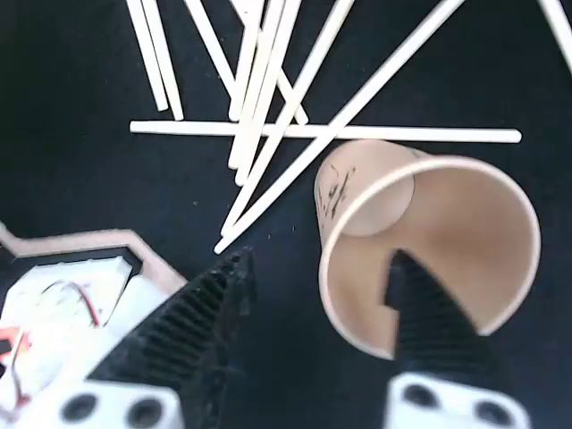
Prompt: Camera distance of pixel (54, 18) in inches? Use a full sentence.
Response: In this image, the depth of pixel (54, 18) is roughly 7.0 inches.

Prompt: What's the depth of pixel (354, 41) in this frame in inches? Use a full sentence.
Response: Along the camera's viewing axis, pixel (354, 41) is 7.5 inches out.

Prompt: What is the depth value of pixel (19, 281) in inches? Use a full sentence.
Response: The camera sees pixel (19, 281) at a depth of 8.5 inches.

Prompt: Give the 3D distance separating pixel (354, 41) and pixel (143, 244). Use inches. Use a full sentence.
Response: The segment joining pixel (354, 41) and pixel (143, 244) has a length of 5.9 inches.

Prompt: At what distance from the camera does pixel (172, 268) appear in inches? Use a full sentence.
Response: Pixel (172, 268) has a depth from the camera of 8.9 inches.

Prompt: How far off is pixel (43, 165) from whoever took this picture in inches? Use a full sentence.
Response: The distance from the camera to pixel (43, 165) is 7.9 inches.

